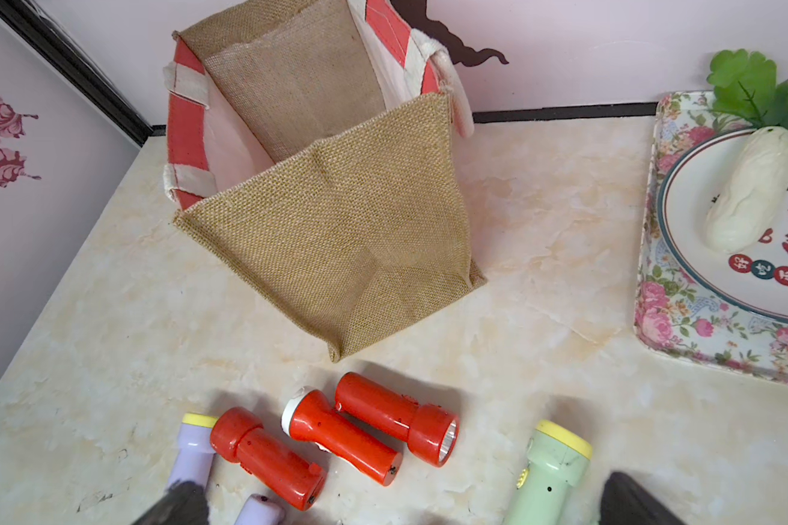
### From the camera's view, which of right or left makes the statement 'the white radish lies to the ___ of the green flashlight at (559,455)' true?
right

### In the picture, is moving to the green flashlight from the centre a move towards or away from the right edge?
towards

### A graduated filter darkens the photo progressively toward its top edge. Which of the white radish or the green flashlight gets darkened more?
the white radish

